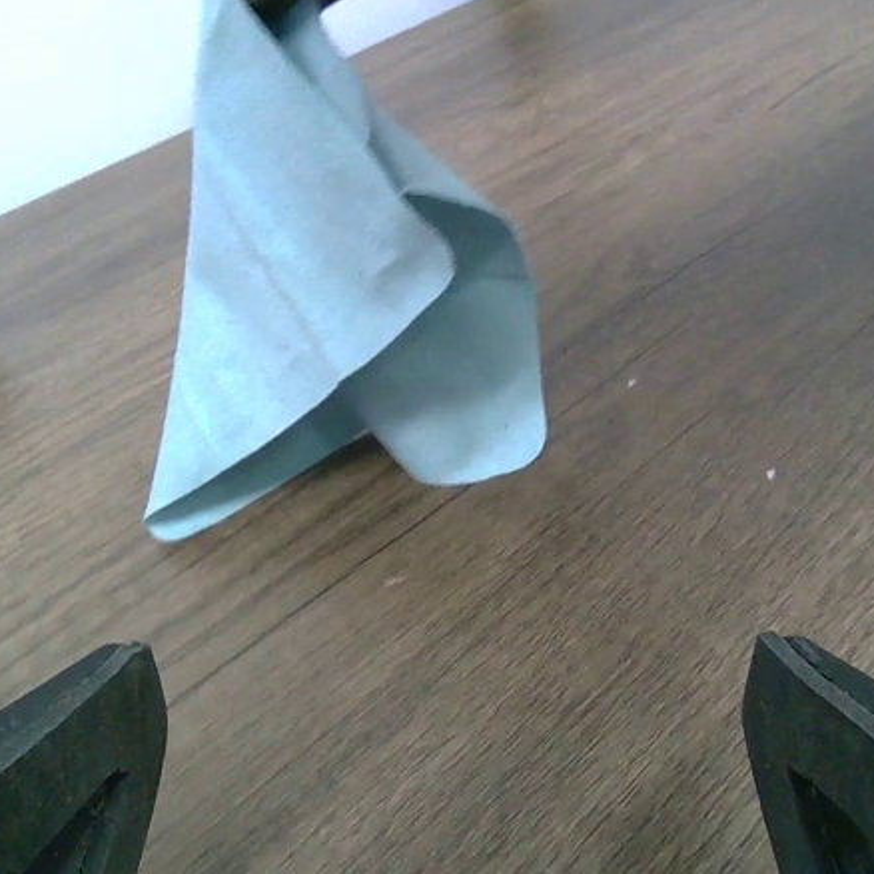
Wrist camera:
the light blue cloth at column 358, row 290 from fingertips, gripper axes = 0.017 m to the left, then 0.029 m up, then 0.068 m forward
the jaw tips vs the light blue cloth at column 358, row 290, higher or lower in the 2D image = lower
